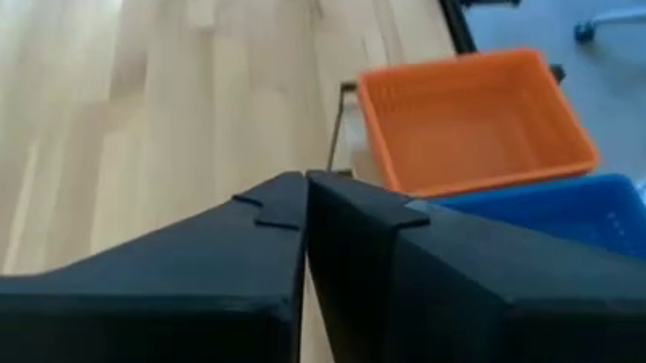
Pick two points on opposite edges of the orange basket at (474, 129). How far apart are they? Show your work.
Actual size: about 16.0 cm
Edge pixels: (368, 138), (570, 107)
Apparent size = sqrt((570 - 368)^2 + (138 - 107)^2) = 204 px
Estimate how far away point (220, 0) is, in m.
0.795
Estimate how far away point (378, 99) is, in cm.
44.4
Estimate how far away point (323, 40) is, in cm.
74.6
